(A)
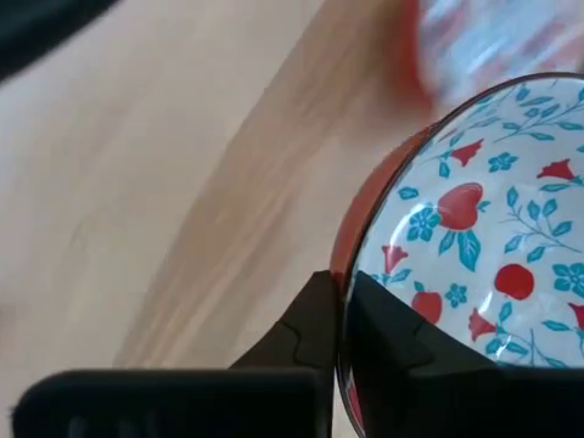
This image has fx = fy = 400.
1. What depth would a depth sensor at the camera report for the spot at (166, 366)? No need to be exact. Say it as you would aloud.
Twenty centimetres.
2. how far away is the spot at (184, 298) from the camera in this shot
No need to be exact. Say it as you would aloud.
Twenty centimetres.
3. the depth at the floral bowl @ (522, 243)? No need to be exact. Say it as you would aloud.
Fourteen centimetres.
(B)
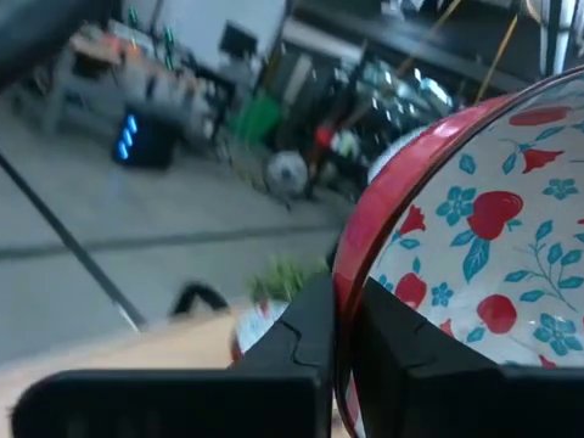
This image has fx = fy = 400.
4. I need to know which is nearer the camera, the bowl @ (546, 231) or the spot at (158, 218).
The bowl @ (546, 231).
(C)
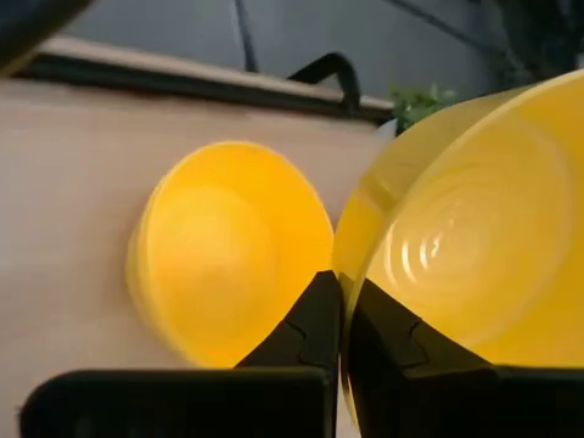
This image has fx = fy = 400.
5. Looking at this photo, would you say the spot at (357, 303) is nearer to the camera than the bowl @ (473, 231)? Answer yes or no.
Yes.
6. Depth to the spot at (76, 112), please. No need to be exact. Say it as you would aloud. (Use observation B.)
Three hundred thirty-eight centimetres.
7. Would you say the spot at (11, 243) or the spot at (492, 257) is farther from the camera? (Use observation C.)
The spot at (11, 243).
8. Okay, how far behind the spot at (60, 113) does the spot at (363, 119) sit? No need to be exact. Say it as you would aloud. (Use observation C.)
Forty-two centimetres.
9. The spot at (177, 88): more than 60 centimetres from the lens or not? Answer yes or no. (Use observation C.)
No.
